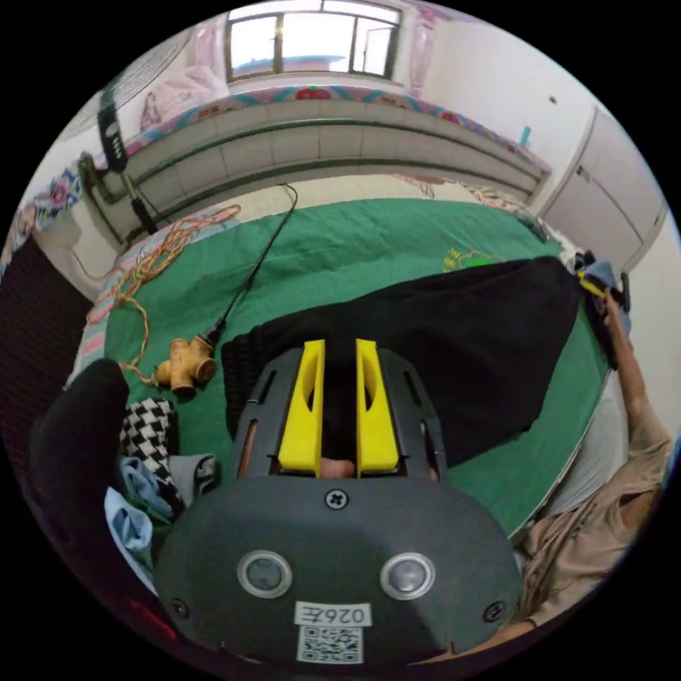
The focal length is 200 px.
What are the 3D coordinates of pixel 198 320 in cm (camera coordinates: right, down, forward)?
(-29.1, -5.1, 33.7)

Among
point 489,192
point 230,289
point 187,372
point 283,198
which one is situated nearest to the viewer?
point 187,372

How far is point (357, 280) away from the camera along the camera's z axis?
1.262 ft

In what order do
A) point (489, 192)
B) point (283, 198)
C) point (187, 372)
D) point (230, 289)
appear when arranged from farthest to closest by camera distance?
point (489, 192)
point (283, 198)
point (230, 289)
point (187, 372)

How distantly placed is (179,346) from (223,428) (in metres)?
0.159

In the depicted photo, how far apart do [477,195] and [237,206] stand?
100.1 cm

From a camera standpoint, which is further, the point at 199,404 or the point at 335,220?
the point at 335,220

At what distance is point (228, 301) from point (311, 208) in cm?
32.7

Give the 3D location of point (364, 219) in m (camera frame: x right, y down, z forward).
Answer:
(0.052, -0.315, 0.441)

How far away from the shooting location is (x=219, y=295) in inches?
13.96

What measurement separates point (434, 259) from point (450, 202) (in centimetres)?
36.3

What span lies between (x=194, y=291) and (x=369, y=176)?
0.724m

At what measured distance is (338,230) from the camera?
418 mm

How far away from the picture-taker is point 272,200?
1.631ft

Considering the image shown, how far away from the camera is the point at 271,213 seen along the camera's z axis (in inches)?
18.23

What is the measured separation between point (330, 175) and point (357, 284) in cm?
102.5

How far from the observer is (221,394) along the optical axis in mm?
286

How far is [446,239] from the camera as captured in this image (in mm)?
448

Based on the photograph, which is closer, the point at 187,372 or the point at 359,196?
the point at 187,372

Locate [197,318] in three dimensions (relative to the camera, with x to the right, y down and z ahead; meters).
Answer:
(-0.295, -0.055, 0.339)

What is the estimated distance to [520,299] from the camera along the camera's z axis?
36.0cm

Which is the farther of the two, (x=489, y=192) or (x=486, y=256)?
(x=489, y=192)

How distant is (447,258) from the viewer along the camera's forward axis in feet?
1.396
